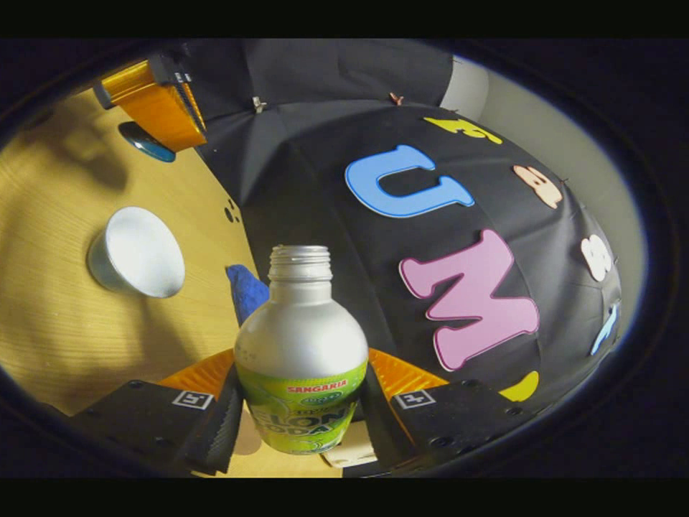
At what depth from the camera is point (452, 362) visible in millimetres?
441

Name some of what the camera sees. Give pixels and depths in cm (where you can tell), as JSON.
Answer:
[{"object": "bottle", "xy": [301, 352], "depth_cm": 8.7}, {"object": "cup", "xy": [136, 253]}]

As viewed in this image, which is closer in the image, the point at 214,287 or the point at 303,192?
the point at 214,287

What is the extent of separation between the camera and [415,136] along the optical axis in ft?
2.078

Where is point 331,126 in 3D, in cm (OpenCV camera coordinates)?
(-2.0, -46.1, 59.7)

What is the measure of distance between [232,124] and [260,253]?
0.463 m

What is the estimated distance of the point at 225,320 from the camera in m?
0.290

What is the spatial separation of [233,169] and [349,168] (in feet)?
1.088

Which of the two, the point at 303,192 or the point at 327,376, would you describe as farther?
the point at 303,192

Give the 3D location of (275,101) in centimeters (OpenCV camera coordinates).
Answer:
(-17.2, -53.2, 50.6)

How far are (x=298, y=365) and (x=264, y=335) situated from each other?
0.022 metres

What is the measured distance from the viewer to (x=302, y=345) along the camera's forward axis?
0.291 feet

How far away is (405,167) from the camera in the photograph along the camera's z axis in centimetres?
58.9

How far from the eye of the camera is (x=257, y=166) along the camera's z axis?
564 mm

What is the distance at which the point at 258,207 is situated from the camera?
1.924 feet

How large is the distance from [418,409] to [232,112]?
0.815 m

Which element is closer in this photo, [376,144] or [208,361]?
[208,361]

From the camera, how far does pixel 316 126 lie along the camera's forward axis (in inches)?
22.70
